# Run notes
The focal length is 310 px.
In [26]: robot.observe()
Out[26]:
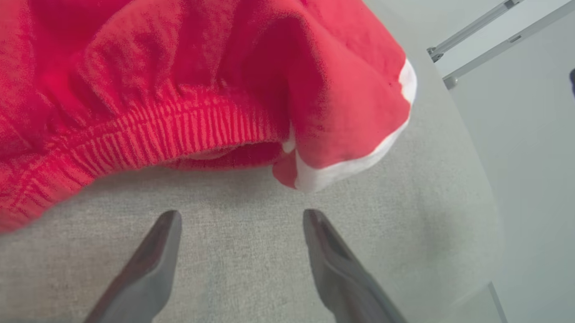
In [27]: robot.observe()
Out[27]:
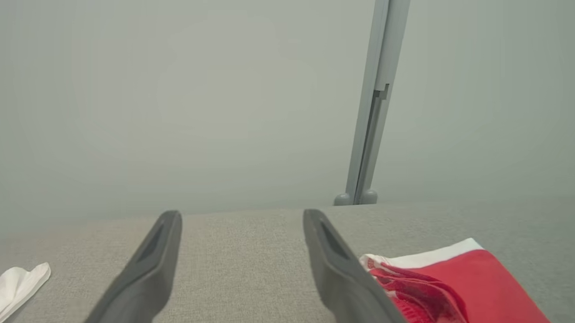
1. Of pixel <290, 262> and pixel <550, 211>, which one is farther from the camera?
Pixel <550, 211>.
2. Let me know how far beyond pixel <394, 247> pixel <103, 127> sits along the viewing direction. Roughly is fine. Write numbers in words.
Twenty-three centimetres.
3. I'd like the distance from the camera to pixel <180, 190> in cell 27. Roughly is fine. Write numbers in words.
Sixty-nine centimetres.
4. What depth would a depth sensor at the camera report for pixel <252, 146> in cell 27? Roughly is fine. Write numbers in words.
Seventy centimetres.
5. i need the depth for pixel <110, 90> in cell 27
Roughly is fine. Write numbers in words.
Fifty-eight centimetres.
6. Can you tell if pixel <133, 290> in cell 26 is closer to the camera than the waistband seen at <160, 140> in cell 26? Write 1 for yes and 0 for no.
1
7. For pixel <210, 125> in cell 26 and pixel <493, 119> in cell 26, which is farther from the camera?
Pixel <493, 119> in cell 26.
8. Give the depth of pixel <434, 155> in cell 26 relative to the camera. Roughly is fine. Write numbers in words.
Forty-two centimetres.
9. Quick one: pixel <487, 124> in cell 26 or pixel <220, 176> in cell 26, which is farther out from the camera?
Pixel <487, 124> in cell 26.
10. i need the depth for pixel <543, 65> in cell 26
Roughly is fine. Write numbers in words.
One hundred two centimetres.
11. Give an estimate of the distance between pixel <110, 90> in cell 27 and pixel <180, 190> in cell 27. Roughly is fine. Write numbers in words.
Twenty-six centimetres.
